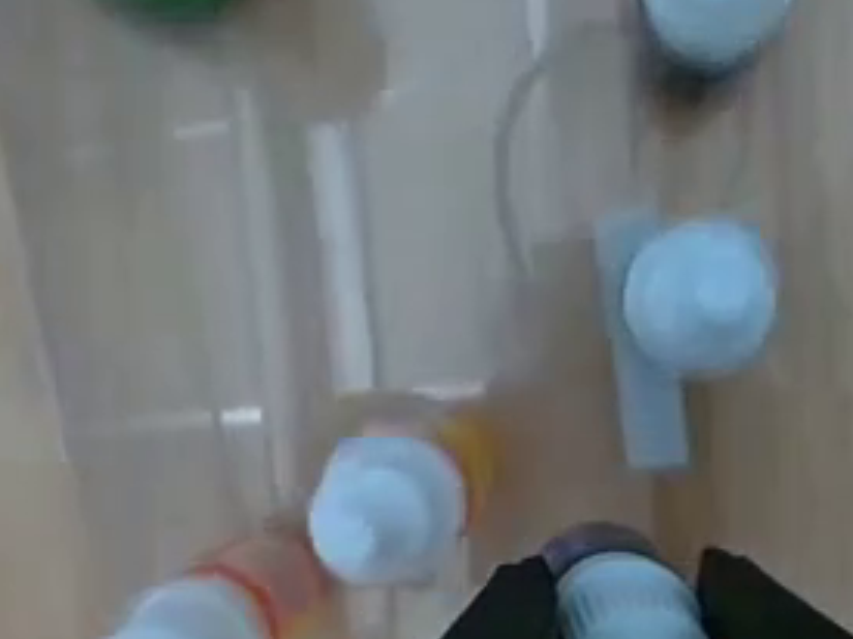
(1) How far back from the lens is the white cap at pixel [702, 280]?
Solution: 0.12 meters
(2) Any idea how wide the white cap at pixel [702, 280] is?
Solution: 0.02 meters
